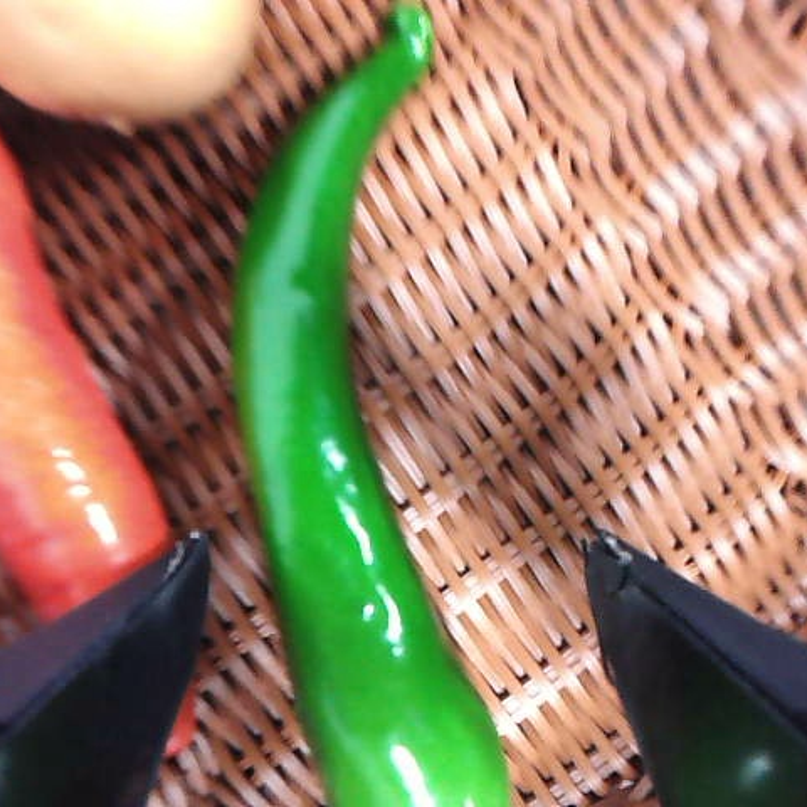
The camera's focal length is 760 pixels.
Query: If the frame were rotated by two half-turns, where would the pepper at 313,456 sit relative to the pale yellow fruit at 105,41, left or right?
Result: right
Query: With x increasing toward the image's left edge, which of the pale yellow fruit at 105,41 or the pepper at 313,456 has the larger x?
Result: the pale yellow fruit
